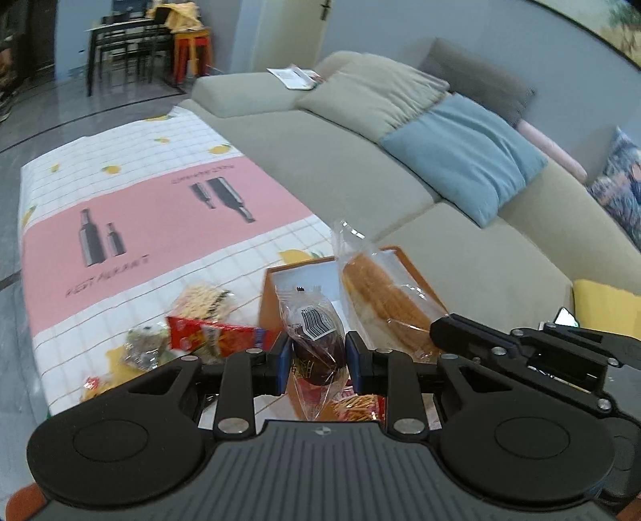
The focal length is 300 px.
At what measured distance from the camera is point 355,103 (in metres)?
0.942

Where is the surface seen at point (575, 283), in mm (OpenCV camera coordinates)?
(777, 48, 672)

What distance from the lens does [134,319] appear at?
362mm

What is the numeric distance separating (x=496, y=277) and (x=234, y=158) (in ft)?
2.316

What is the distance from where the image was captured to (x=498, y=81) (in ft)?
2.696

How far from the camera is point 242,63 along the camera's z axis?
2059 mm

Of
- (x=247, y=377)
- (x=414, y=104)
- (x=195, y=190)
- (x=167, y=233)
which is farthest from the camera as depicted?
(x=414, y=104)

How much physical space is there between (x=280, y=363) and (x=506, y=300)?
2.085ft

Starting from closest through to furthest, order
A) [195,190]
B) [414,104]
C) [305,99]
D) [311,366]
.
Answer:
[311,366], [195,190], [414,104], [305,99]

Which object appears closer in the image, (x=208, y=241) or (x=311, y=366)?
(x=311, y=366)

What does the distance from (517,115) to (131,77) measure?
144.07 inches

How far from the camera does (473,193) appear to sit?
28.82 inches

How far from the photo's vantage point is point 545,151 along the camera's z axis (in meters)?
0.821

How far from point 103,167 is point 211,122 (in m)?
0.399

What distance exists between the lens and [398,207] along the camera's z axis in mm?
715

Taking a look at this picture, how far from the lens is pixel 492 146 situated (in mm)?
759

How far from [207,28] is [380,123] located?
2229mm

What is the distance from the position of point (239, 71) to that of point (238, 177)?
2.146 meters

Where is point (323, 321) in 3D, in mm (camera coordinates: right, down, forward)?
(1, 23, 127)

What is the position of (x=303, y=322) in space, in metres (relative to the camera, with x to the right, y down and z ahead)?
(-0.008, 0.023, 0.124)

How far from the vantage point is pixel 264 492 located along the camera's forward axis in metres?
0.042

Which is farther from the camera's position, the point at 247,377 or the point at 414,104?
the point at 414,104

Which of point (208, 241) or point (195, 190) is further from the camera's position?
point (195, 190)
